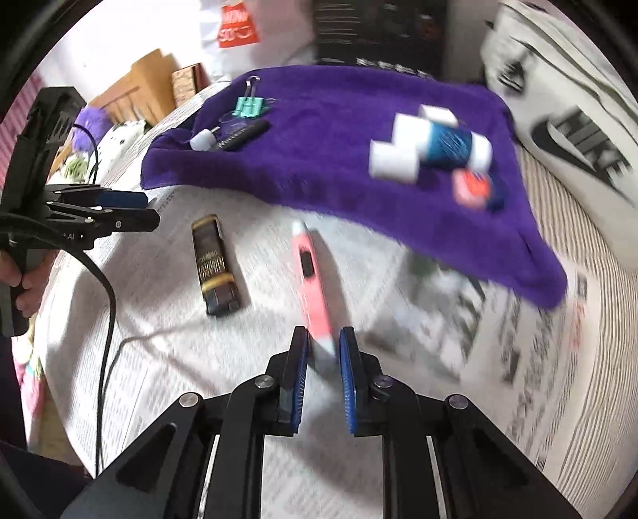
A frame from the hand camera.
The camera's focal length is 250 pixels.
Is the surface at (194, 246) nearer than 90 mm to the camera or not? (yes/no)
Answer: no
Which is nearer to the camera, would you say: the surface at (467, 366) or the surface at (202, 405)? Answer in a sentence.
Answer: That's the surface at (202, 405).
Does the surface at (466, 410) or the surface at (412, 265) sit farther from the camera? Answer in a sentence.
Answer: It would be the surface at (412, 265).
Along the viewing direction, how far away is the surface at (432, 322)? Tell me briefly.
Answer: Approximately 126 mm.
Give me the range from the camera to the surface at (316, 260). Tell me briefly.
Answer: 141 mm or so.
how far between the surface at (194, 246) and the surface at (316, 260)
Answer in a sentence.
Answer: I get 90 mm.
